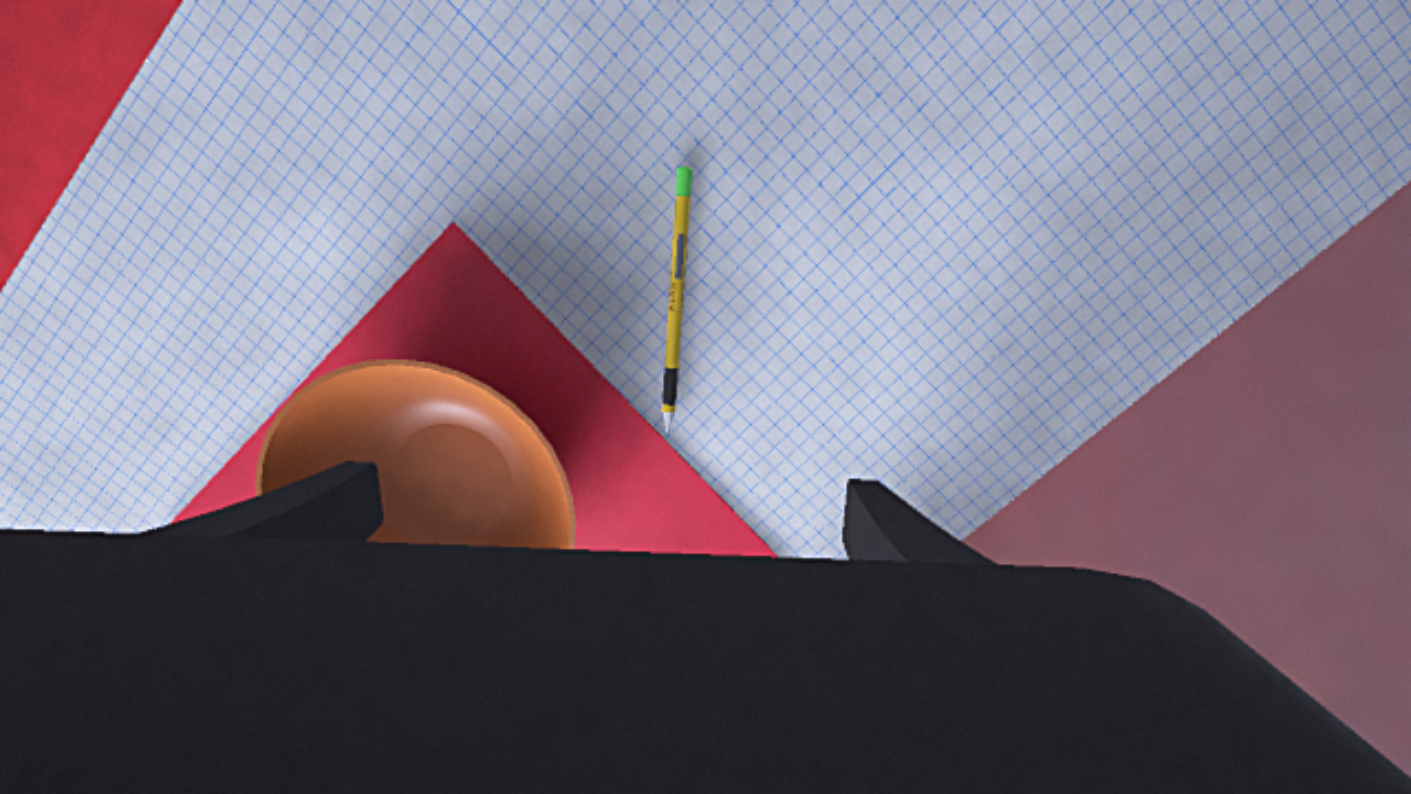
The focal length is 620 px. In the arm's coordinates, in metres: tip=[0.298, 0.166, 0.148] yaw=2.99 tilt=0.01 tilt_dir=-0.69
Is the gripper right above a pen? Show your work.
Pen: pixel (675, 292)
Where the gripper would land: (687, 315)
Offset right in the picture ≈ -0.006 m
Offset up in the picture ≈ 0.013 m
Picture right, in the arm's axes = (cos(yaw), sin(yaw)) = (cos(2.99), sin(2.99)) = (-0.989, 0.151)
Picture up, in the arm's axes = (-sin(yaw), cos(yaw)) = (-0.151, -0.989)
Move = offset right × picture right + offset up × picture up = -0.006 × (-0.989, 0.151) + 0.013 × (-0.151, -0.989) = (0.004, -0.014) m
New position = tip + move = (0.298, 0.166) + (0.004, -0.014) = (0.302, 0.152) m
Length of the move = √(0.004² + (-0.014)²) = 0.015 m
Lined up (within 0.02 m)? 0.015 < 0.02, so yes
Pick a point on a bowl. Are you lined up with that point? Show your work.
Bowl: pixel (426, 455)
Where the gripper would land: (687, 315)
Offset right in the picture ≈ -0.155 m
Offset up in the picture ≈ -0.089 m
Picture right, in the arm's axes = (cos(yaw), sin(yaw)) = (cos(2.99), sin(2.99)) = (-0.989, 0.151)
Picture up, in the arm's axes = (-sin(yaw), cos(yaw)) = (-0.151, -0.989)
Move = offset right × picture right + offset up × picture up = -0.155 × (-0.989, 0.151) + (-0.089) × (-0.151, -0.989) = (0.167, 0.065) m
New position = tip + move = (0.298, 0.166) + (0.167, 0.065) = (0.465, 0.231) m
Length of the move = √(0.167² + 0.065²) = 0.179 m
Lined up (within 0.02 m)? 0.179 ≥ 0.02, so no
